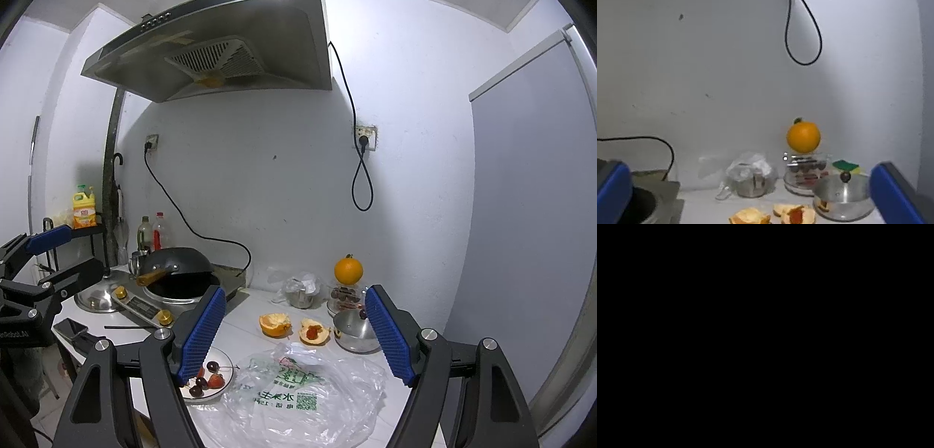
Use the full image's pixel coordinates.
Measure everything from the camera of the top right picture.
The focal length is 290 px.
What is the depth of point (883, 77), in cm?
96.7
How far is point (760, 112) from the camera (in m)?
0.893
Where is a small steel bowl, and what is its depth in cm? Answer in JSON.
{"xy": [845, 196], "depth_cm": 62.8}
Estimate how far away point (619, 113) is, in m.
0.815
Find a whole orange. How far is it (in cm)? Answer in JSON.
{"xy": [803, 138], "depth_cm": 76.1}
